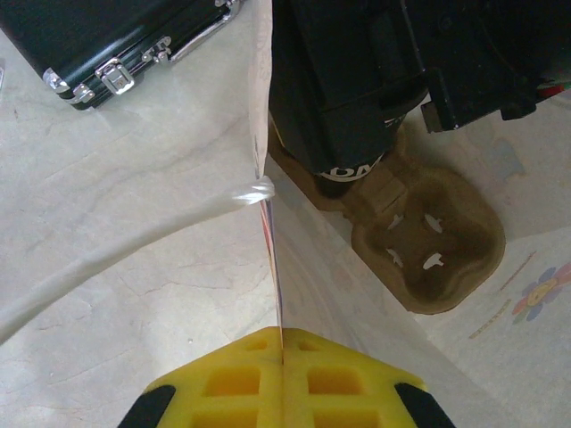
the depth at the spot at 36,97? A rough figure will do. approximately 38 cm
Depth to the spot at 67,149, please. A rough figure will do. approximately 37 cm
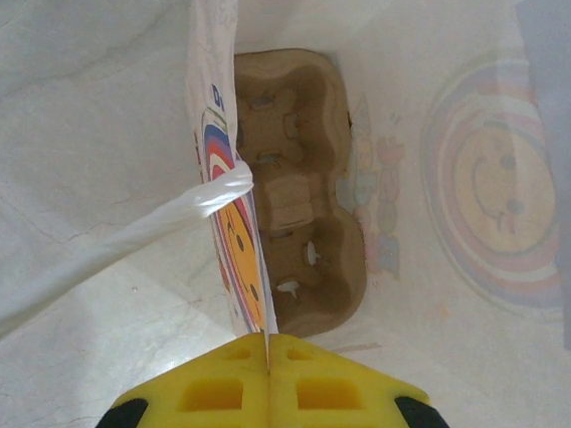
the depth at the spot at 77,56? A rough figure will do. approximately 29 cm
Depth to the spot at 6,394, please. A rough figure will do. approximately 30 cm
